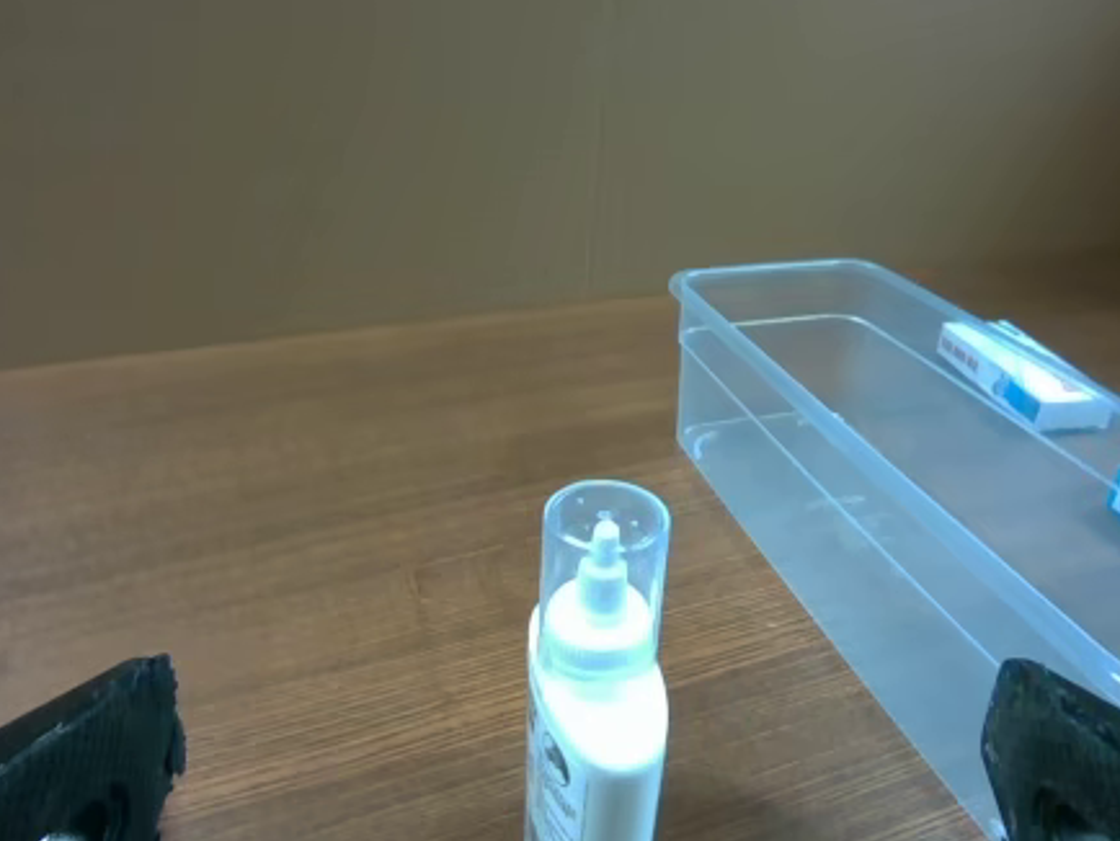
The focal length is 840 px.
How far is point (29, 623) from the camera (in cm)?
34.8
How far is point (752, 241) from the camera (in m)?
0.695
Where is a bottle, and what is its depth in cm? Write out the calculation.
Position in the image: (594, 623)
Edges: (531, 672), (663, 675)
Size in the image = sqrt((663 - 531)^2 + (675 - 672)^2) = 132 px
Real size ≈ 3.0 cm
Distance = focal length * real size / size in the image = 840 * 3.0 / 132 = 19.1 cm
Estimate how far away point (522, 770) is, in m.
0.294
